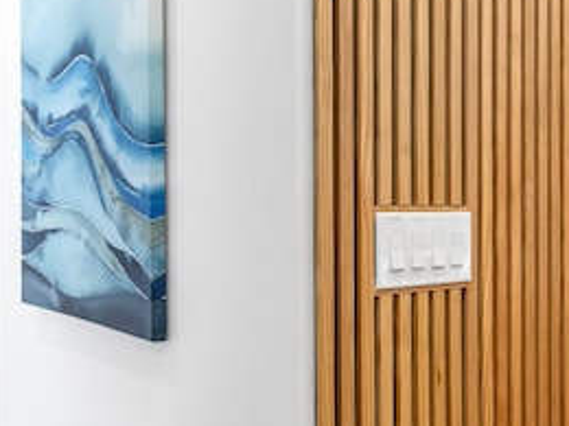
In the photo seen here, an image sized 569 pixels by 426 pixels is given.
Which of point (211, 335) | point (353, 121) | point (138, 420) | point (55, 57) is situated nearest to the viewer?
point (353, 121)

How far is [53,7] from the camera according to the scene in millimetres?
2242

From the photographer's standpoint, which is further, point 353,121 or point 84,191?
point 84,191

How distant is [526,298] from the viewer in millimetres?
1545

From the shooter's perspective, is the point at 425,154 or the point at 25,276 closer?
the point at 425,154

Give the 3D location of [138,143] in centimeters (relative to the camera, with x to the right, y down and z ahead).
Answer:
(-30, -15, 177)

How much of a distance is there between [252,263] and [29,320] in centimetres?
140

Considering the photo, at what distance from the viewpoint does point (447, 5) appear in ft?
4.67

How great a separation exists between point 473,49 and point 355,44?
280mm

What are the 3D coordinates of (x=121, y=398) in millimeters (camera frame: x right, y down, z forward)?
(-370, 431, 1954)

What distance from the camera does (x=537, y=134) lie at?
156 cm

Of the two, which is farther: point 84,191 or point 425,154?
point 84,191

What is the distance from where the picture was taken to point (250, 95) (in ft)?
4.60

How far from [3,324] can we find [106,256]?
3.55 ft

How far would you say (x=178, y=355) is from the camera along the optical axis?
167 centimetres

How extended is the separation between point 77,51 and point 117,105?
0.29m

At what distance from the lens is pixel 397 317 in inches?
53.8

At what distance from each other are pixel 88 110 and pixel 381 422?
3.58 ft

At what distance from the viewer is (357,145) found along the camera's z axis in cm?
131

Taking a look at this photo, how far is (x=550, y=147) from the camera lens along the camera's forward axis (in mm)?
1580

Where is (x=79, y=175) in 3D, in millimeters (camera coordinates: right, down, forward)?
(-495, -92, 2095)

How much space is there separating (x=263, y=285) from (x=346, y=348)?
18cm

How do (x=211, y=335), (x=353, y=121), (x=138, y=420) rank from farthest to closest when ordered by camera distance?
(x=138, y=420)
(x=211, y=335)
(x=353, y=121)
